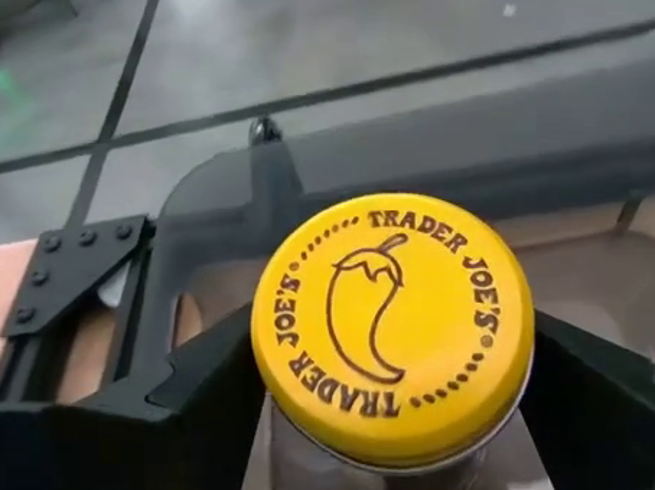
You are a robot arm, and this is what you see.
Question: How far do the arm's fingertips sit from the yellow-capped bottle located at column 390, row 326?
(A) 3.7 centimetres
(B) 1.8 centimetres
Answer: A

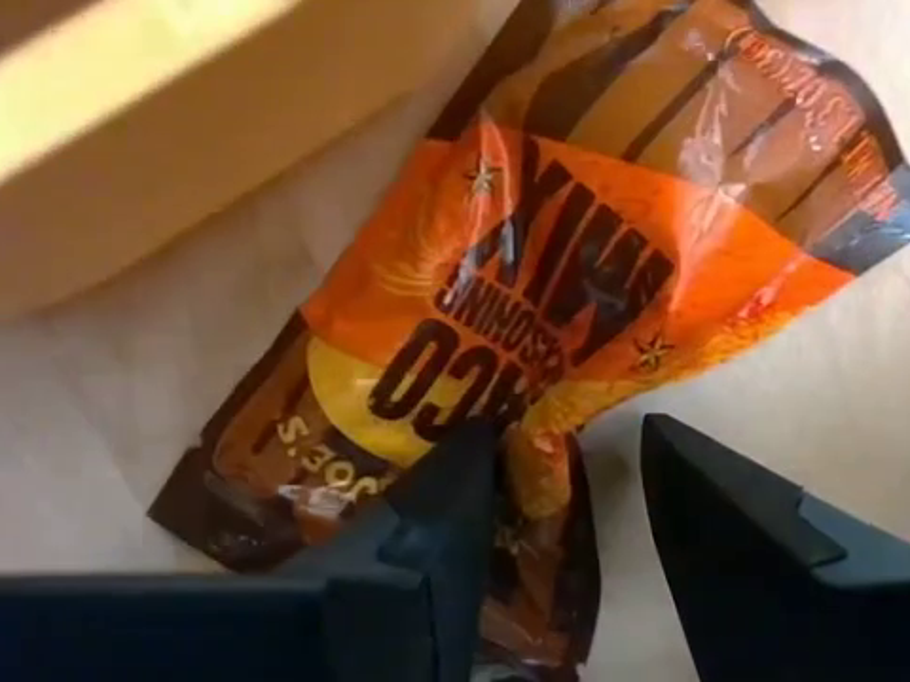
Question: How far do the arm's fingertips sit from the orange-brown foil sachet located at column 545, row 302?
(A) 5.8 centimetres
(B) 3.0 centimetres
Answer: B

